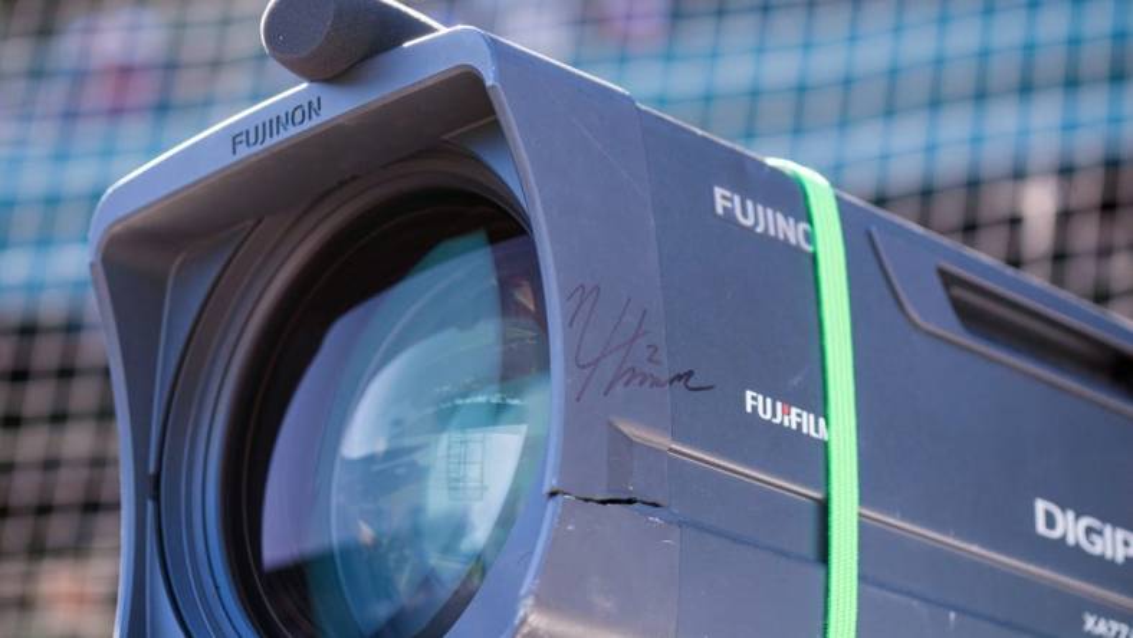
Looking through the camera, the recessed handle grip located at (1008, 318) is about 124.5 centimetres away.
In this image, the depth of pixel (578, 312) is roughly 102.1 centimetres.
Pixel (643, 303) has a depth from the camera of 104.6 centimetres.
Along the camera's viewing axis, pixel (1002, 309) is 124.1 centimetres out.
The scene depth at pixel (683, 450) is 104.7 centimetres.
